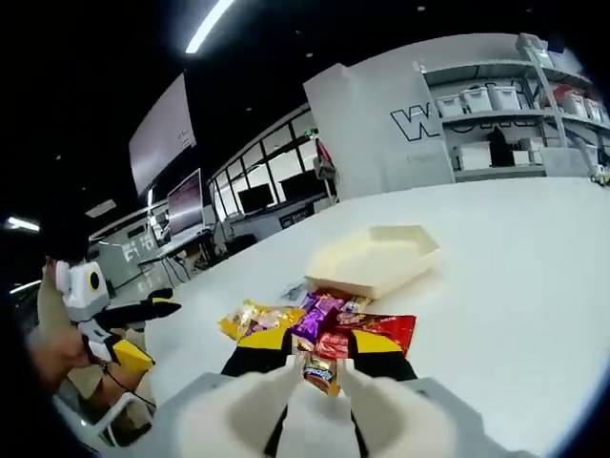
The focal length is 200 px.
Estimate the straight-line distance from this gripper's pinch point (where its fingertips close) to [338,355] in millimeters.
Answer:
53

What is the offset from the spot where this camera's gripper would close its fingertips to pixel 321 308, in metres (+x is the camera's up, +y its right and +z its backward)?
(-0.024, -0.006, -0.094)

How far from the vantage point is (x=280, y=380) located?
65 mm

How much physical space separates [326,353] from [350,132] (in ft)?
9.151

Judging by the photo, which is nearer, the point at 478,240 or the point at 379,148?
the point at 478,240

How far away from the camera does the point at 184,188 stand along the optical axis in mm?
734

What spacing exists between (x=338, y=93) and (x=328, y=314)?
2952mm

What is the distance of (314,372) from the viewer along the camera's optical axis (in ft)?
0.338

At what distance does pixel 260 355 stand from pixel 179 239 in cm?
82.2

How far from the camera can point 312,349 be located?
0.176 metres

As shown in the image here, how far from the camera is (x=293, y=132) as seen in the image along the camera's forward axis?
11.852 ft

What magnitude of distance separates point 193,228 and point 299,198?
2.210m

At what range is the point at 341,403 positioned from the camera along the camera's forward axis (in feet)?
0.381

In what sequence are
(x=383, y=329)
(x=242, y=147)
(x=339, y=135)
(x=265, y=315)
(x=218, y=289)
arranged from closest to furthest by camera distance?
(x=383, y=329) → (x=265, y=315) → (x=218, y=289) → (x=339, y=135) → (x=242, y=147)

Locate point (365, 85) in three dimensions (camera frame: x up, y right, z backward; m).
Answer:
(2.132, 0.669, -2.127)

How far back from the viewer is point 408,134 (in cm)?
215.5

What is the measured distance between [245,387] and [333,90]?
310.4 centimetres

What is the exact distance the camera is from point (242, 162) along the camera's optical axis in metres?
4.682

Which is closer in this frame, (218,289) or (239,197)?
(218,289)

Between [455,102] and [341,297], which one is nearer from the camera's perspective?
[341,297]

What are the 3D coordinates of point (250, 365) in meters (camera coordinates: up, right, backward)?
(-0.049, -0.026, -0.064)

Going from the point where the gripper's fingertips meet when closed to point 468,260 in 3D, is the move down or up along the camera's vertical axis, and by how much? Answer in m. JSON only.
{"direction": "up", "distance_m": 0.024}

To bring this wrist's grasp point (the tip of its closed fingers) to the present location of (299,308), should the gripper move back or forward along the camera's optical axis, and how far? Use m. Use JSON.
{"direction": "forward", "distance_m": 0.115}

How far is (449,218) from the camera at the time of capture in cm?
41.1

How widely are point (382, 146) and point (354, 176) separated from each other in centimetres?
57.9

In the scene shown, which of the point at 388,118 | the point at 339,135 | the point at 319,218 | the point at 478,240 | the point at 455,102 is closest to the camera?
the point at 478,240

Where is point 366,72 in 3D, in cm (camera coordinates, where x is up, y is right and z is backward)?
(232.7, 68.9, -203.5)
